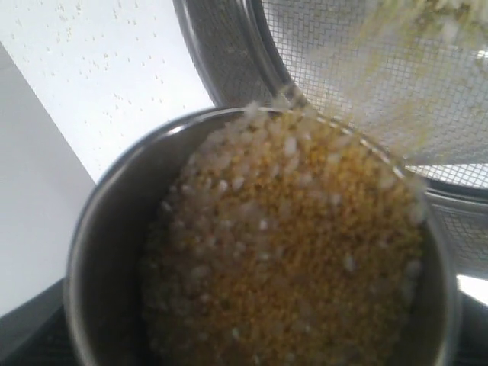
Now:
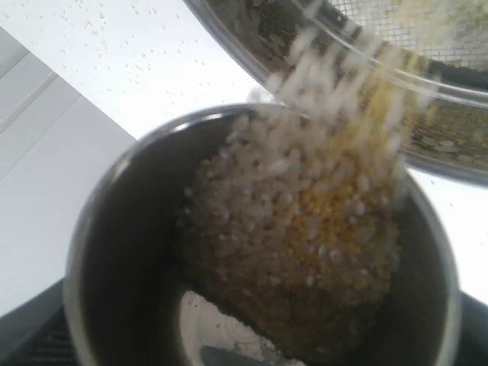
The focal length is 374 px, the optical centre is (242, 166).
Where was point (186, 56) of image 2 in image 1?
[148, 70]
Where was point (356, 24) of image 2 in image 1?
[302, 95]
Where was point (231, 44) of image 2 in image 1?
[208, 75]
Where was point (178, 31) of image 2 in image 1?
[150, 47]
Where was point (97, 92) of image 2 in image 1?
[38, 72]
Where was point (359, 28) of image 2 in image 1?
[304, 98]
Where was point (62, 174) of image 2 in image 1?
out of view
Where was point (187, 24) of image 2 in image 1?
[160, 44]
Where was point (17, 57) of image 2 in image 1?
out of view
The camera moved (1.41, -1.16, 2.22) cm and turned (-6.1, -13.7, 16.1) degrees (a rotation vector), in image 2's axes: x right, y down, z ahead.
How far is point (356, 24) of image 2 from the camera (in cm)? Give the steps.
In image 1: (302, 95)
Lens distortion: small
Corrected for the turn = (302, 95) rotated by (6.1, 13.7, -16.1) degrees = (371, 18)
Shift in x = 371 - 356 = 15 px
Pixels from centre = 371 - 242 = 129 px
Depth = (focal length * move right - pixels from centre * move ahead) / shift = (374 * 1.41 - 129 * 2.22) / 15 = (527.34 - 286.38) / 15 = 240.96 / 15 = 16.1 cm
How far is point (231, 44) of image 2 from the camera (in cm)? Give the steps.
In image 1: (208, 75)
Lens distortion: small
Corrected for the turn = (208, 75) rotated by (6.1, 13.7, -16.1) degrees = (267, 33)
Shift in x = 267 - 231 = 36 px
Pixels from centre = 267 - 242 = 25 px
Depth = (focal length * move right - pixels from centre * move ahead) / shift = (374 * 1.41 - 25 * 2.22) / 36 = (527.34 - 55.5) / 36 = 471.84 / 36 = 13.1 cm
